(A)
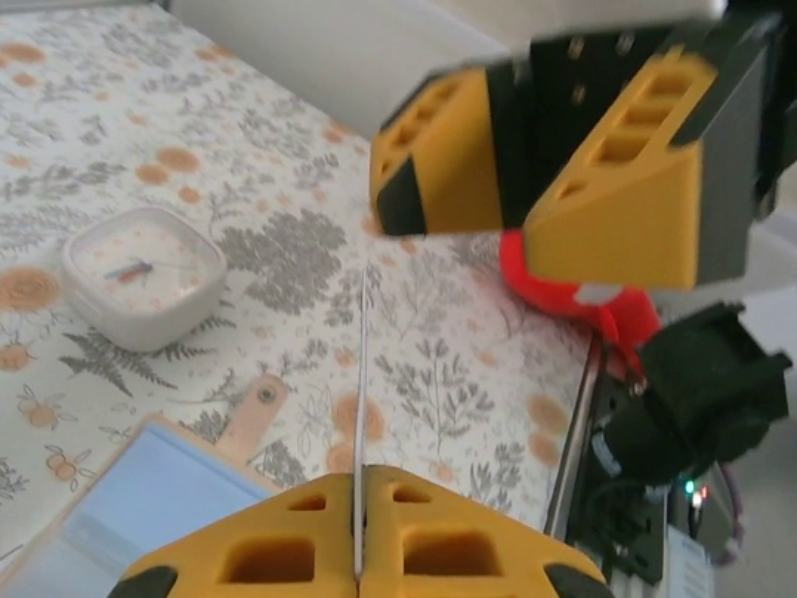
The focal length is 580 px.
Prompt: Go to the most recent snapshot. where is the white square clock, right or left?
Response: Left.

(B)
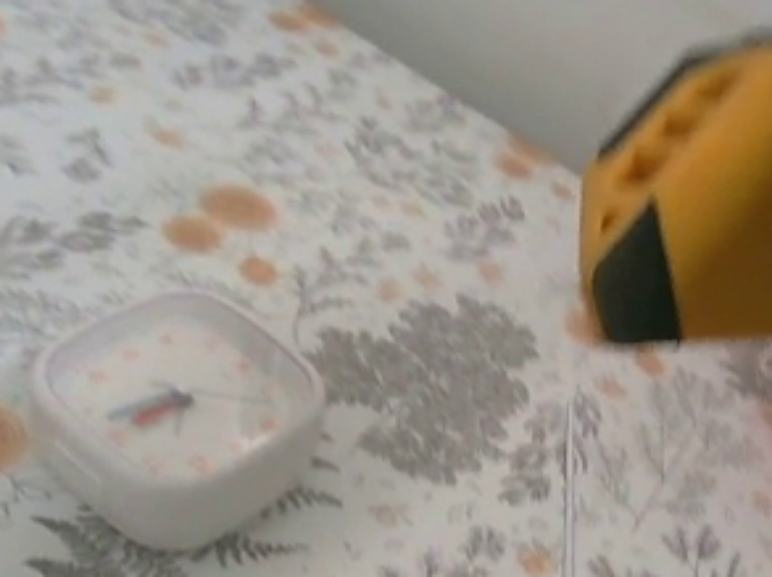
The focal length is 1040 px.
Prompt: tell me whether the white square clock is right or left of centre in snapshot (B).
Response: Left.

